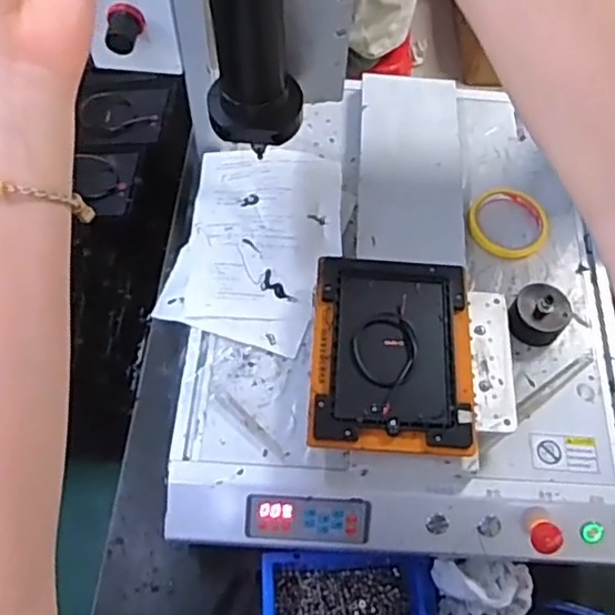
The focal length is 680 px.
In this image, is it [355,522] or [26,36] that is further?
[355,522]

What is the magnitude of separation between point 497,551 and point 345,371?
0.759 ft

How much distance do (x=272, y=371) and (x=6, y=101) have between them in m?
0.456

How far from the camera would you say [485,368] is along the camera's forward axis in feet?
2.213

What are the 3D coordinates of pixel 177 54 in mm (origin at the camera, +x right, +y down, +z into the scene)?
(-137, -266, 718)

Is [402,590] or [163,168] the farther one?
[163,168]

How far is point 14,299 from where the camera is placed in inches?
11.63

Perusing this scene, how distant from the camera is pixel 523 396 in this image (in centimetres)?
70.9

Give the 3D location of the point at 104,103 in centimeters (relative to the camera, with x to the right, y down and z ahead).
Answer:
(-27.7, -27.9, 94.0)

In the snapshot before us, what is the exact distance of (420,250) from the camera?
759mm

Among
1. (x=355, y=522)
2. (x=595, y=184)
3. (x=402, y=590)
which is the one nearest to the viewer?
(x=595, y=184)

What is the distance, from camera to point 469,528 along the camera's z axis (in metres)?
0.665

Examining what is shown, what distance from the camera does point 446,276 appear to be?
0.701 meters

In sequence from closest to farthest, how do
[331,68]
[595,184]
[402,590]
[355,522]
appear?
[595,184], [331,68], [355,522], [402,590]

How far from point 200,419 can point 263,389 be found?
6.9 centimetres

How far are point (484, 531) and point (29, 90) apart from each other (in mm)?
561

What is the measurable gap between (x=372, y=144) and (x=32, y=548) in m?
0.642

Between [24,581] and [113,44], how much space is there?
1.719 ft

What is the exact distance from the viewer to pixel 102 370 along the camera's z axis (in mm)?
821

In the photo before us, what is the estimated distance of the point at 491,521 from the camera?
26.09 inches

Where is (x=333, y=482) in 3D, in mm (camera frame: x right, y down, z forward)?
(26, 168, 664)

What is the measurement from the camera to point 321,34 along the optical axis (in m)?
0.568

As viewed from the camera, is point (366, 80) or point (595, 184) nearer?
point (595, 184)
